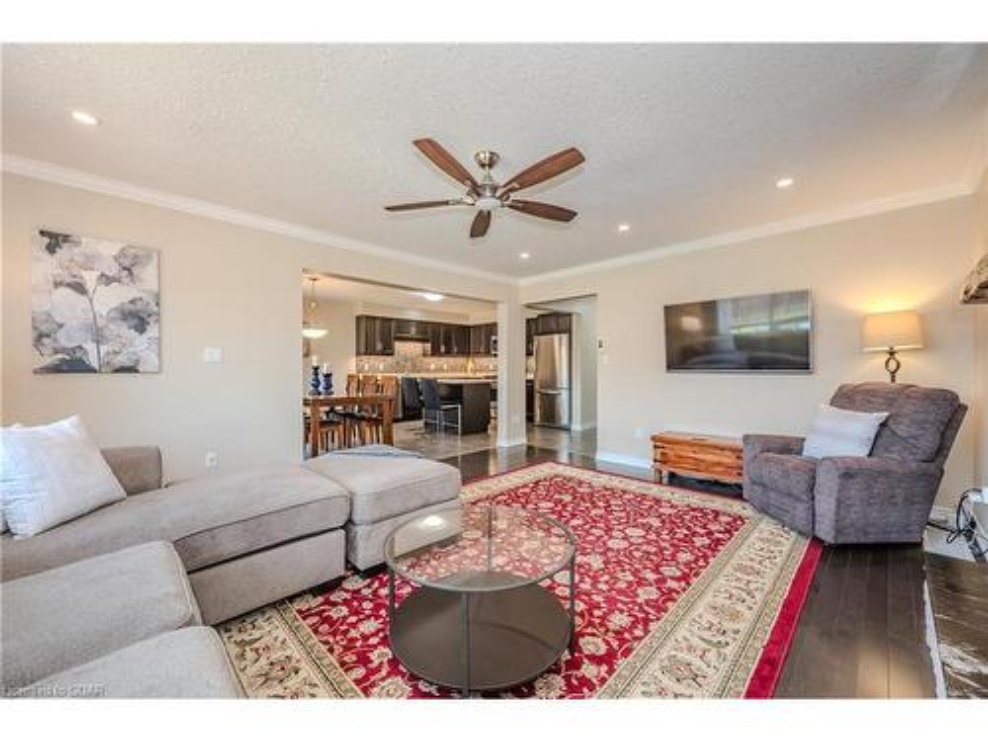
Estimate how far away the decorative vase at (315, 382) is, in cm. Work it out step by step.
Opposite edges: (315, 364), (315, 395)
Physical span ≈ 34.2 cm
Span in the image = 395 - 364 = 31 px
Focal length ≈ 410 px
Depth = focal length · physical span / span in the image = 410 · 34.2 / 31 = 452.3 cm
